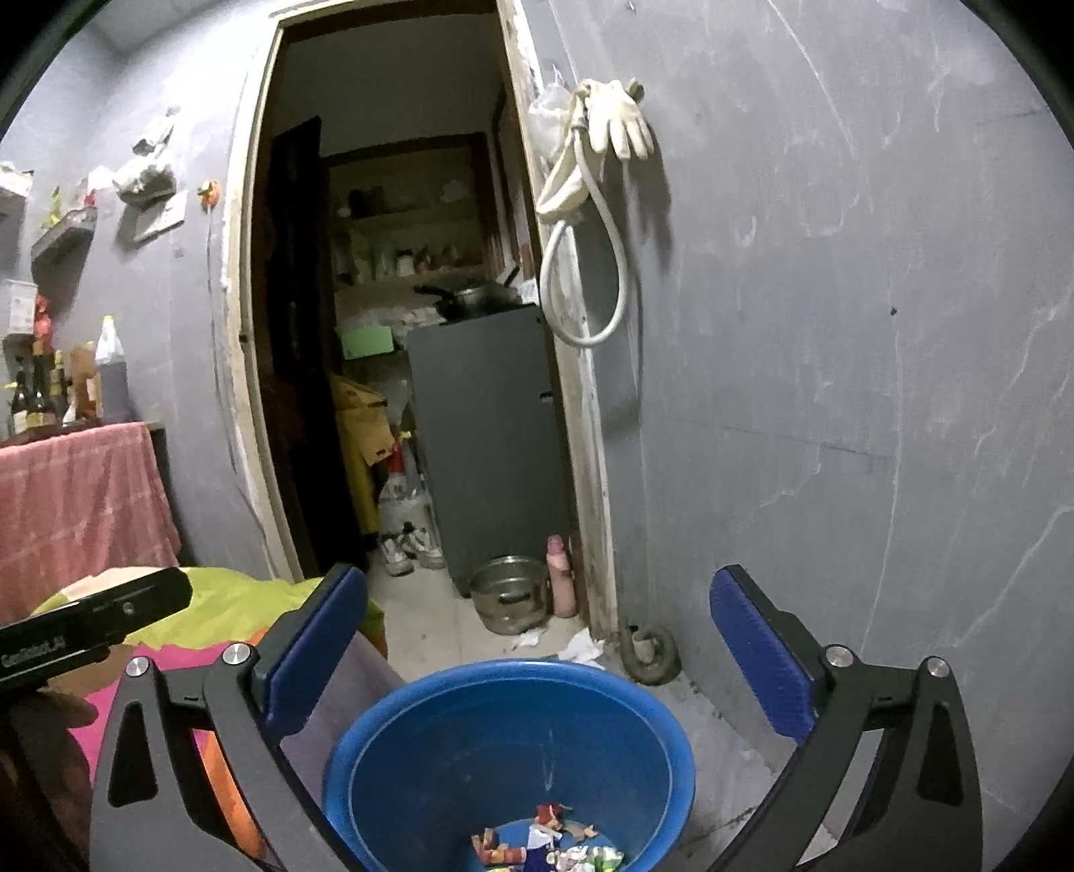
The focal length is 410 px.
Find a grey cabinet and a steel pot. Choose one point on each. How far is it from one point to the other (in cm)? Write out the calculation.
Grey cabinet: pixel (498, 441), depth ≈ 119.8 cm
Steel pot: pixel (507, 593), depth ≈ 103.0 cm
Gap across the image ≈ 40.0 cm
Depth gap = 119.8 − 103.0 = 16.8 cm
Total distance = √(gap across the image² + depth gap²) = √(40.0² + 16.8²) = 43.4 cm
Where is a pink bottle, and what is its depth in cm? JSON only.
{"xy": [560, 578], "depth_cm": 107.2}
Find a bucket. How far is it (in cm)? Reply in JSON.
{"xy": [510, 746], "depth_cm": 35.7}
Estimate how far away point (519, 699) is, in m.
0.35
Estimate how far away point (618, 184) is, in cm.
70.7
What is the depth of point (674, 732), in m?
0.24
